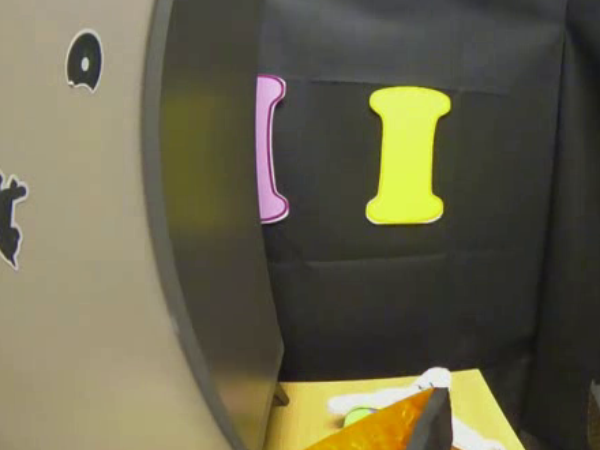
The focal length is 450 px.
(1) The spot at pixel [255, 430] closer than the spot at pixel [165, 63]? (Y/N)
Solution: N.
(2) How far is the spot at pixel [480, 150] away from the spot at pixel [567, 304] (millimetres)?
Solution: 444 mm.
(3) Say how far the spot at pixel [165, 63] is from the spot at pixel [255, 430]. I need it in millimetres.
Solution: 448 mm.
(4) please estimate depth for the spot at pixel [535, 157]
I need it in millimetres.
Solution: 838 mm.
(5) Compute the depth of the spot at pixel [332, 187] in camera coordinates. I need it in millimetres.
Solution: 882 mm.
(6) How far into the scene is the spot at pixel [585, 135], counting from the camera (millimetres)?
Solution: 742 mm.
